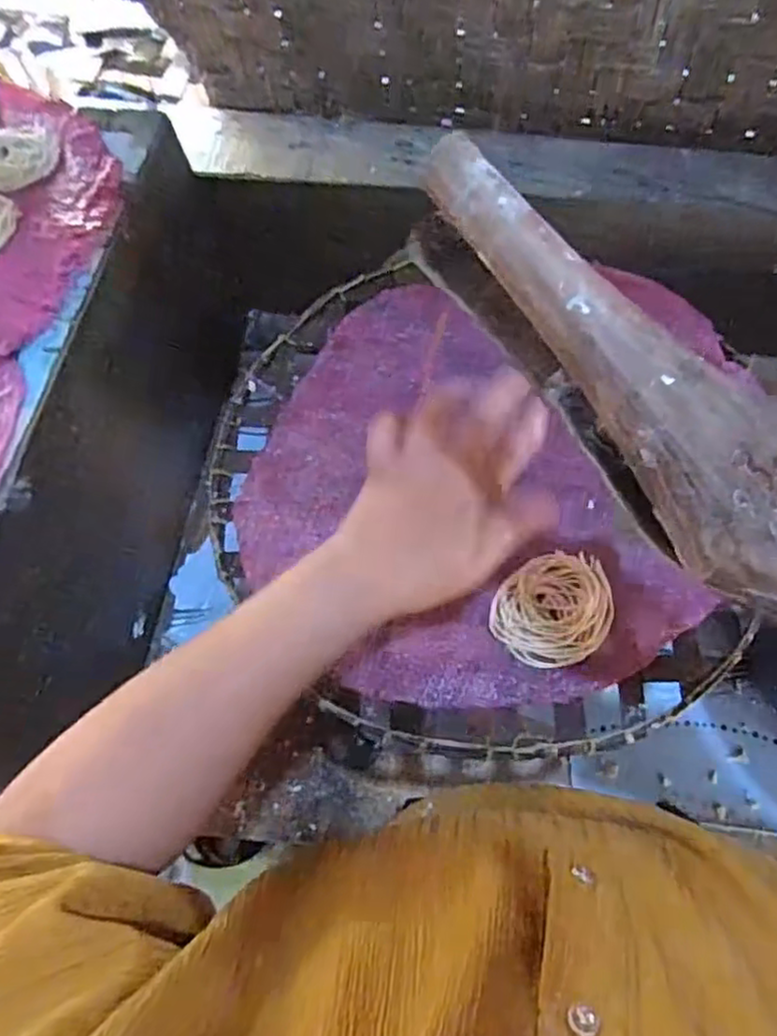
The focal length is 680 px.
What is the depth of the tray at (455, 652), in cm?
45.8
